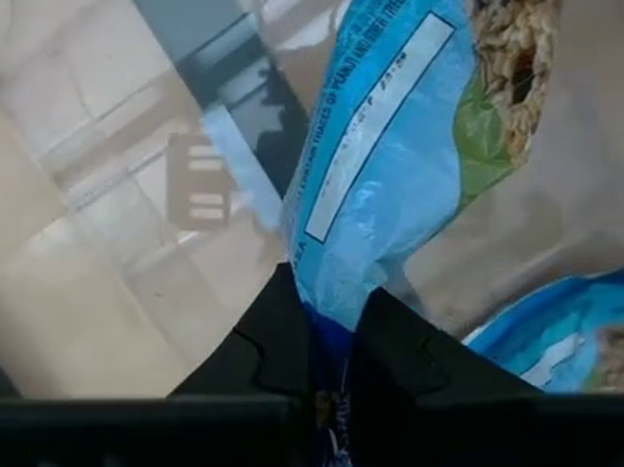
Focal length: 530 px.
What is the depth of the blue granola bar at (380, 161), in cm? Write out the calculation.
Real size ≈ 2.8 cm
Edges: (307, 139), (482, 194)
Size in the image = sqrt((482 - 307)^2 + (194 - 139)^2) = 183 px
Distance from the camera = focal length * real size / size in the image = 530 * 2.8 / 183 = 8.1 cm
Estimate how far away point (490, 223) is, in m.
0.160
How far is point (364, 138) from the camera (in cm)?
7.8
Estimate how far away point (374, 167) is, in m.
0.079
